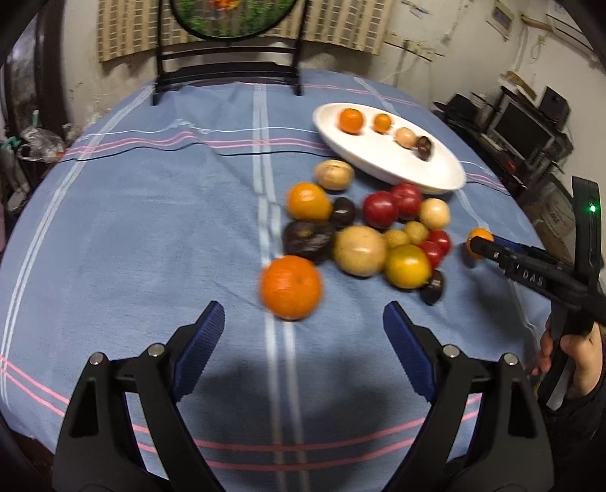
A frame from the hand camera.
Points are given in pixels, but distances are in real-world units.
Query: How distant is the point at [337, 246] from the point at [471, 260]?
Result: I get 182 millimeters.
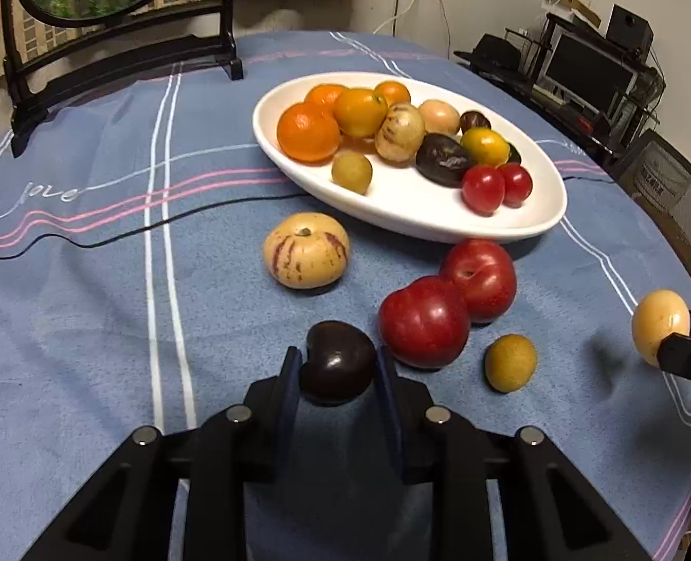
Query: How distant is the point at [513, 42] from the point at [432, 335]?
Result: I get 1563 millimeters.
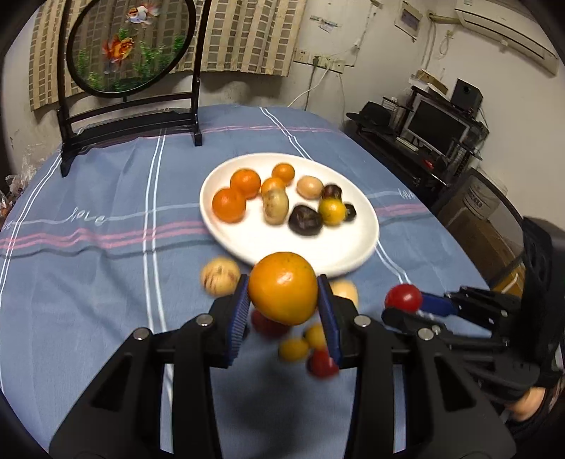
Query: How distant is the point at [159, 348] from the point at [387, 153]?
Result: I get 1235 millimeters.
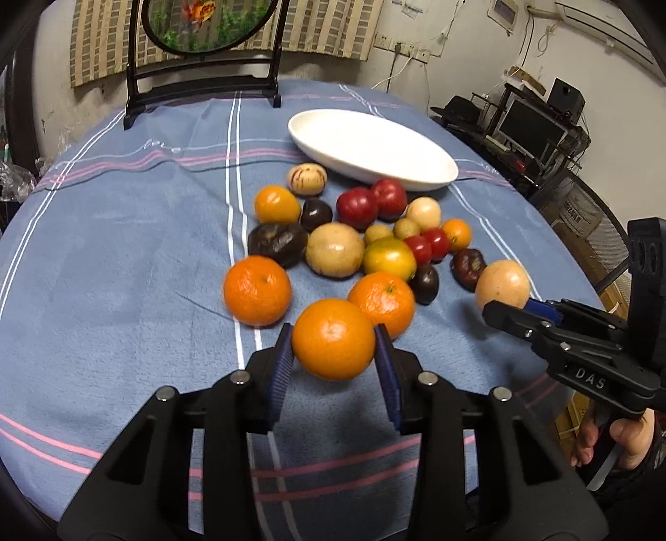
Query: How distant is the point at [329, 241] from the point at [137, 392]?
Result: I get 169 millimeters.
